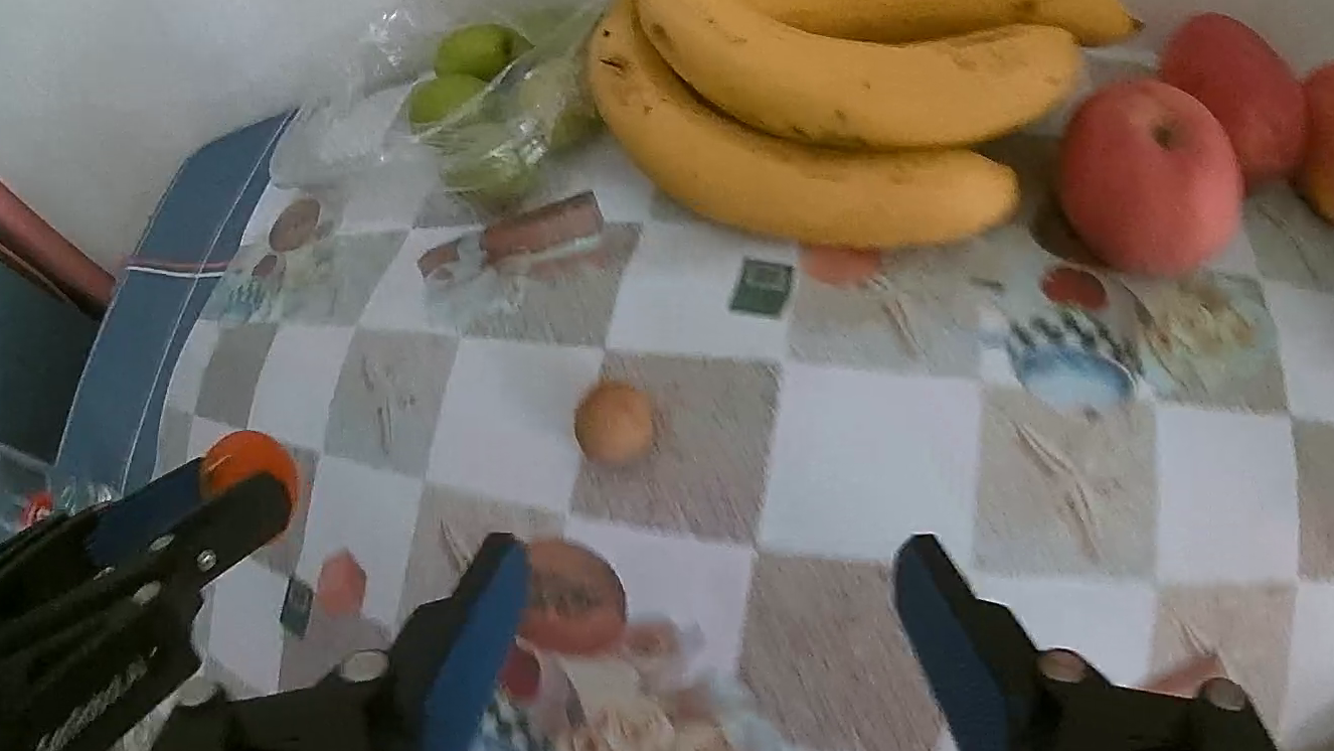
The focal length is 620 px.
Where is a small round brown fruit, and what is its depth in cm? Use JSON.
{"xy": [617, 414], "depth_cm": 19.3}
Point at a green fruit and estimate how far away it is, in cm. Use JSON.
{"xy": [433, 101], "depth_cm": 27.3}
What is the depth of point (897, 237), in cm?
20.4
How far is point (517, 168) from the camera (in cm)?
23.9
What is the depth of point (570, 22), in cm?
25.7
